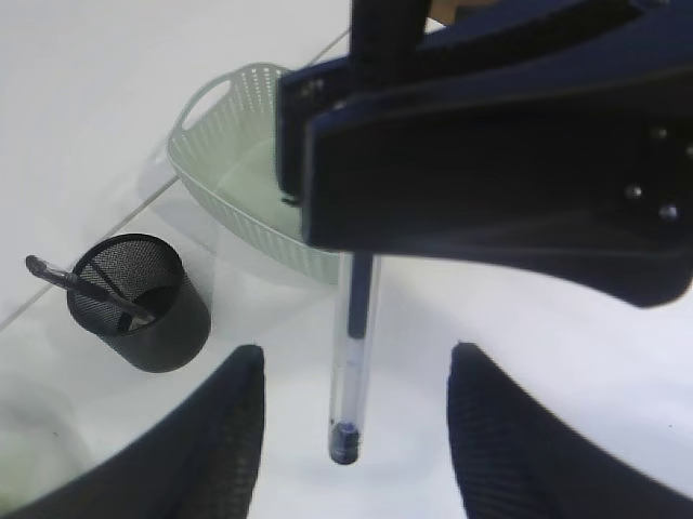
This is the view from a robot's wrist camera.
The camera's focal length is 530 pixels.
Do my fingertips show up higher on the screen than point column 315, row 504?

yes

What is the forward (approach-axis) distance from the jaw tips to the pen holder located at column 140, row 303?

32.8 cm

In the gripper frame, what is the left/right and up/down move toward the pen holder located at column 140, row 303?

left: 19.1 cm; down: 15.2 cm

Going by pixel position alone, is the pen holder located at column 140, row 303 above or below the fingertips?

above

